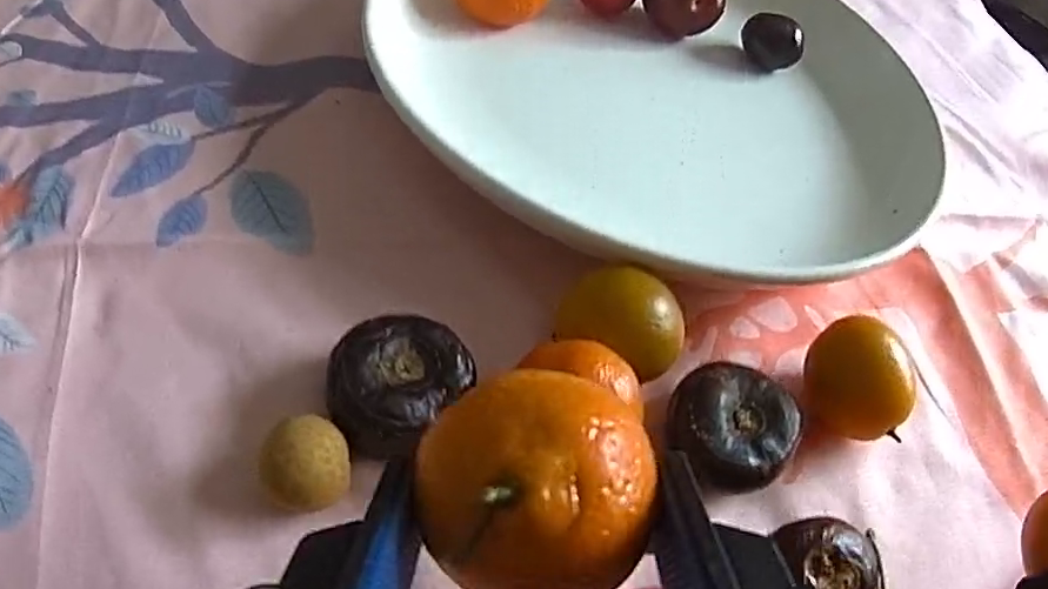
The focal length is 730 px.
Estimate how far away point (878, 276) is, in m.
0.270
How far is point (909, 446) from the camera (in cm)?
22.3
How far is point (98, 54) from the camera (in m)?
0.276
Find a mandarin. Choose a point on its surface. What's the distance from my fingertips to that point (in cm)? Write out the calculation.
Where the fingertips would meet: at (531, 474), depth ~ 13.1 cm
Mandarin: at (535, 488), depth ~ 9.6 cm
Forward = object depth - fingertip depth = 9.6 - 13.1 = -3.5 cm
Right of the fingertips ~ 0.1 cm
Down from the fingertips ~ -0.7 cm
Straight-line distance = sqrt(forward**2 + right**2 + down**2) = sqrt((-3.5)**2 + 0.1**2 + (-0.7)**2) = 3.6 cm
